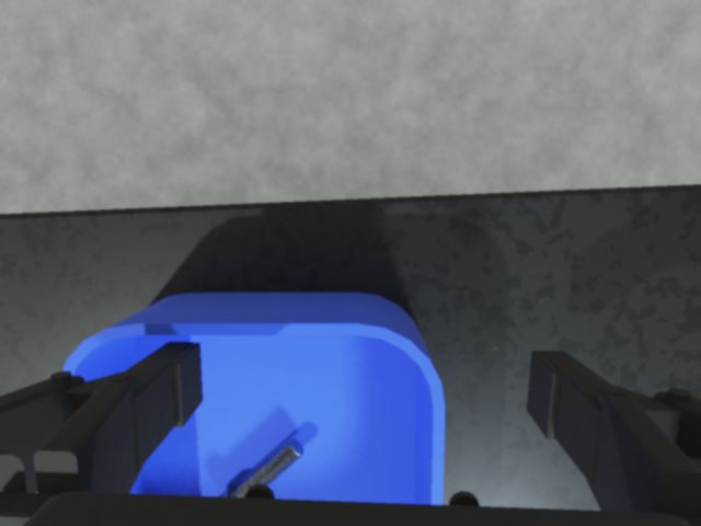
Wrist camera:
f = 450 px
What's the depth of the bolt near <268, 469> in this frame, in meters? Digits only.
0.175

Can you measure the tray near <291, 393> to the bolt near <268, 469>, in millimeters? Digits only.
30

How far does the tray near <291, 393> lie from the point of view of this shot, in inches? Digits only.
7.1

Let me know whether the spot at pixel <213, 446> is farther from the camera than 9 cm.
yes

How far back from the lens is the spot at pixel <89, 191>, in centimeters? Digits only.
94.7

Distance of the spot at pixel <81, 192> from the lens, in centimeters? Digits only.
94.8

